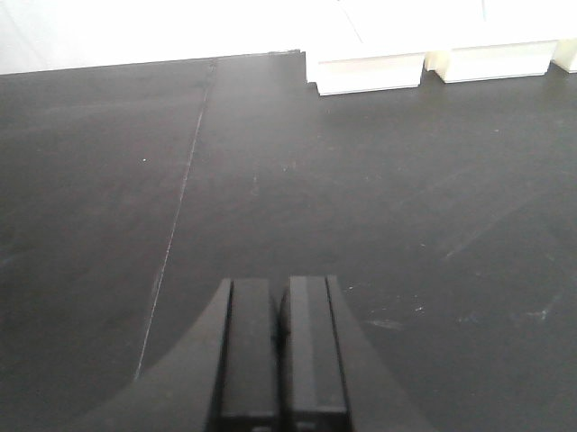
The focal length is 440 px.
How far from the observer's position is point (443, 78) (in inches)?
22.54

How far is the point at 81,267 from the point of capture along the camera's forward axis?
34.0 cm

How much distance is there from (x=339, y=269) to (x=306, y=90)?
33.5 centimetres

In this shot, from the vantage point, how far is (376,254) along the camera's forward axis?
329 mm

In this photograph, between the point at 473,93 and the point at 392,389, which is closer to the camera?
the point at 392,389

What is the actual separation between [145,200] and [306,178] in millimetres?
150

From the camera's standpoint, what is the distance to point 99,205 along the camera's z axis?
0.41 metres

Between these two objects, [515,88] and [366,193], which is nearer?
[366,193]

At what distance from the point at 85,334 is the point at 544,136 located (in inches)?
17.56

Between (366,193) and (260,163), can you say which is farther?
(260,163)

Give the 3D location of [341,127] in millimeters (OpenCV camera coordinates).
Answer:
(71, -76, 498)

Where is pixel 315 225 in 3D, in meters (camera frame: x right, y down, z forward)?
(0.031, 0.025, 0.361)

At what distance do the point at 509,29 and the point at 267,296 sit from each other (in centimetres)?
53.7

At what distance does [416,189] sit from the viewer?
1.281 feet

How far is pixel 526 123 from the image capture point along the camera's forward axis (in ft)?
1.54

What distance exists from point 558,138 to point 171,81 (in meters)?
0.50

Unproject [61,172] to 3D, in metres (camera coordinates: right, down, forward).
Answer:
(-0.223, -0.024, 0.462)

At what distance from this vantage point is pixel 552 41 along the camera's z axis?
0.53 meters

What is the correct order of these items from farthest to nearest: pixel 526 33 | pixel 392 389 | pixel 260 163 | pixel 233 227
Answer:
pixel 526 33 > pixel 260 163 > pixel 233 227 > pixel 392 389

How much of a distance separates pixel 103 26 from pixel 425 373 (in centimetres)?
69.5

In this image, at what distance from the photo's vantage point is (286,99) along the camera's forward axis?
0.58 metres

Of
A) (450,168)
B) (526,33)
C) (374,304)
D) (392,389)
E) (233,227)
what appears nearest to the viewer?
(392,389)

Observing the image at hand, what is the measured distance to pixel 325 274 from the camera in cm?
31.6
